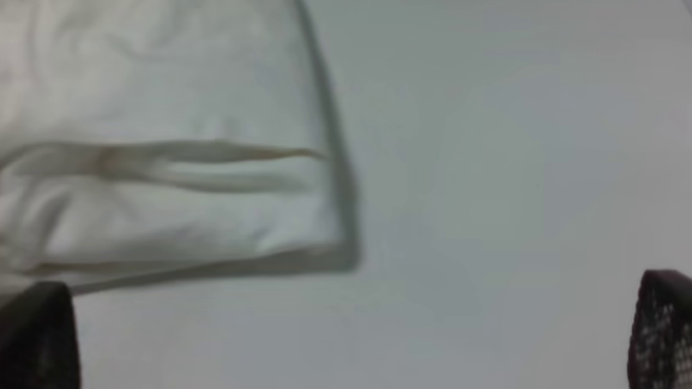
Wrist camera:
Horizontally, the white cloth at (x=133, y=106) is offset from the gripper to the left.
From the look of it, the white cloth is 0.45 m from the camera.
